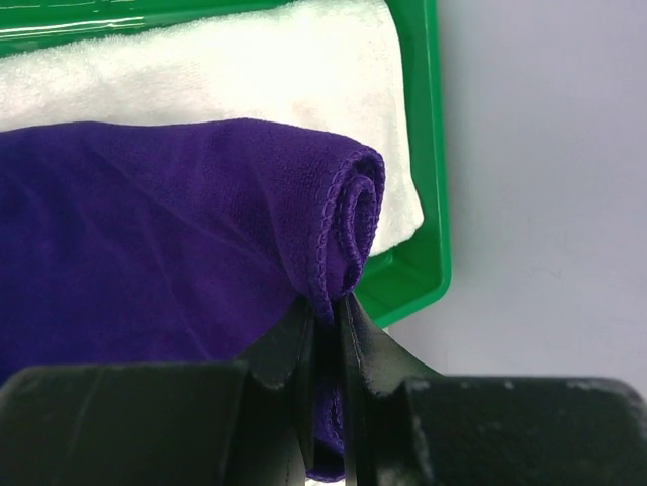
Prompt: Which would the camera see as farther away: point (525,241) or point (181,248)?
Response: point (525,241)

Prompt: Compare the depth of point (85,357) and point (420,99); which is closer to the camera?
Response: point (85,357)

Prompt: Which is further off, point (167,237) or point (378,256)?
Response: point (378,256)

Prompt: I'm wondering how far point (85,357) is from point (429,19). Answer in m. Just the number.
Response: 0.285

